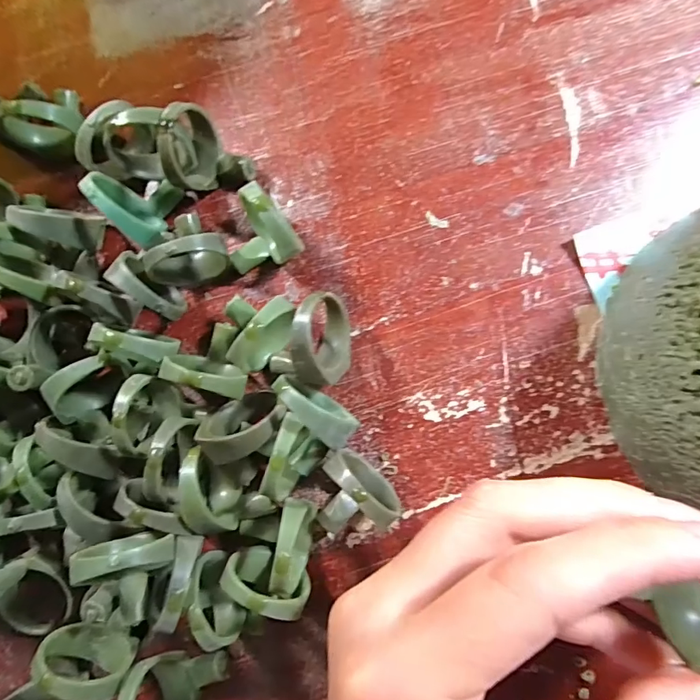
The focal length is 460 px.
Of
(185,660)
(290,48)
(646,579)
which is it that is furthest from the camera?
(290,48)

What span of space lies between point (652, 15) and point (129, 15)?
19.2 centimetres

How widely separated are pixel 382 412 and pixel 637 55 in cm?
15.0

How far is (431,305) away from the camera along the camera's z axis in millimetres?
157

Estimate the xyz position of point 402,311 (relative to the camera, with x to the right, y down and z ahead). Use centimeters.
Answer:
(1.8, -1.3, 15.7)

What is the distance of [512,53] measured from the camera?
0.161 m

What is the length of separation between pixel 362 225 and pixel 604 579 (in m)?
0.123

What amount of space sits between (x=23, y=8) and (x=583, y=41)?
0.708ft

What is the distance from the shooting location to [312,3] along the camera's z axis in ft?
0.560

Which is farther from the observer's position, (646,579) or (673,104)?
(673,104)

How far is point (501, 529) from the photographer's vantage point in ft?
0.348

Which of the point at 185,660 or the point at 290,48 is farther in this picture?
the point at 290,48

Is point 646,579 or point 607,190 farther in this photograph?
point 607,190

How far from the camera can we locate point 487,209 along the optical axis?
157 mm

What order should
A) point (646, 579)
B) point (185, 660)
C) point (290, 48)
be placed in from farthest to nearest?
point (290, 48) → point (185, 660) → point (646, 579)

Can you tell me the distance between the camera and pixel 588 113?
15.6 centimetres

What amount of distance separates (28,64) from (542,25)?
195 millimetres

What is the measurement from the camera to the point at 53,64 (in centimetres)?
17.8

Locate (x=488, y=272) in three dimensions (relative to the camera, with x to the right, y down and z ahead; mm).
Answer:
(47, -26, 155)

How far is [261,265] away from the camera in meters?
0.164

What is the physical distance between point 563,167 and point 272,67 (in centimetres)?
11.2

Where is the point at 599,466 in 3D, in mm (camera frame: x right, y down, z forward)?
(80, 38, 146)

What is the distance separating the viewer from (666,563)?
0.089 m
